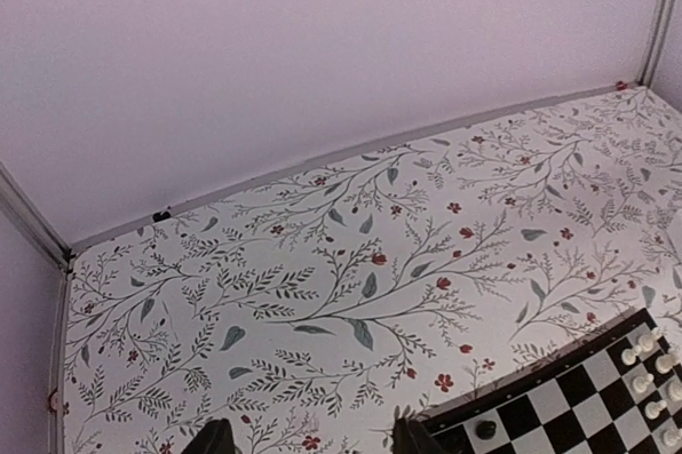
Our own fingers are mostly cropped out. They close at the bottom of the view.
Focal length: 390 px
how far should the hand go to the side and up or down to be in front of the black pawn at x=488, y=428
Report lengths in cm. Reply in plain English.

For the TCP to aim directly at the black pawn at x=488, y=428, the required in-plane correction is 14.1 cm to the right and 16.6 cm down.

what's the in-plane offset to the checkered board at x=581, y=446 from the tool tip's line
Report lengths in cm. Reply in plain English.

Lining the jaws up with the checkered board requires a translation of 22.2 cm to the right and 17.0 cm down.

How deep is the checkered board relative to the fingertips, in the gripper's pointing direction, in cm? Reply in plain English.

The forward distance from the fingertips along the gripper's axis to the checkered board is 8.1 cm.

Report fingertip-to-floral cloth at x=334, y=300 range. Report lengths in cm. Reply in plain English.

From the fingertips, the distance to the floral cloth comes to 29.8 cm.

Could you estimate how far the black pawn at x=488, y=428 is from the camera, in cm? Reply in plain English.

From the lens, the black pawn at x=488, y=428 is about 27.0 cm away.

